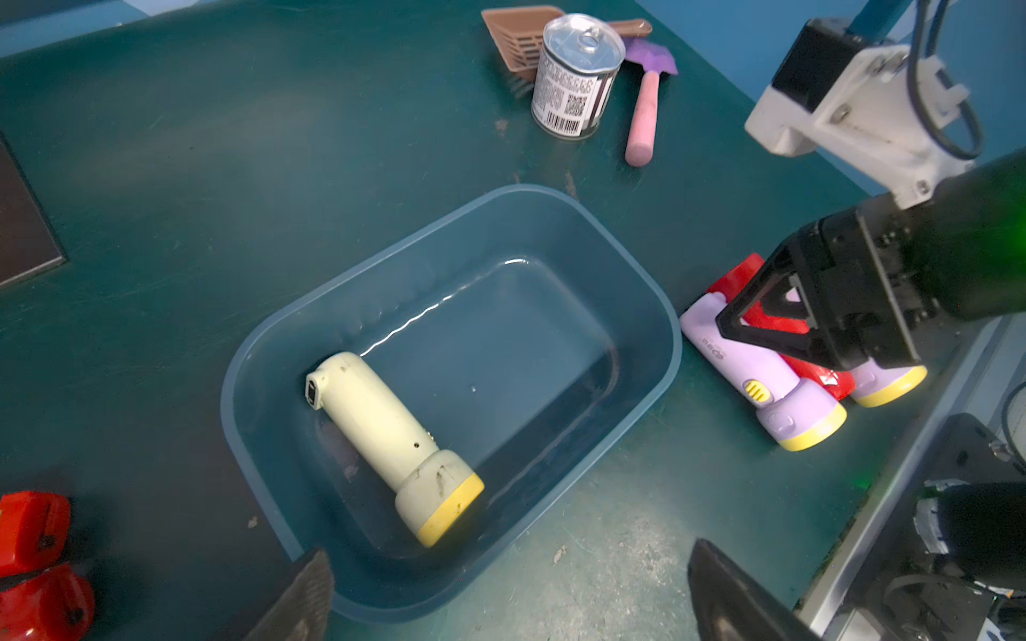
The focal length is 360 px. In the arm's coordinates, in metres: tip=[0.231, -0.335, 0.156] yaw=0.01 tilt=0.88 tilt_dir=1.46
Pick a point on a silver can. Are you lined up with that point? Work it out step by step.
Silver can: pixel (582, 52)
Where the gripper would land if lowered vertically: (473, 519)
Gap right in the picture ~ 0.079 m
Gap up in the picture ~ 0.347 m
Picture right, in the arm's axes = (cos(yaw), sin(yaw)) = (cos(0.01), sin(0.01)) = (1.000, 0.010)
Picture up, in the arm's axes = (-sin(yaw), cos(yaw)) = (-0.010, 1.000)
Move = gap right * picture right + gap up * picture up = 0.079 * (1.000, 0.010) + 0.347 * (-0.010, 1.000) = (0.076, 0.348) m
New position = tip + move = (0.231, -0.335) + (0.076, 0.348) = (0.307, 0.013) m
Distance to move = sqrt(0.076**2 + 0.348**2) = 0.356 m
Lined up (within 0.02 m)? 0.356 >= 0.02, so no
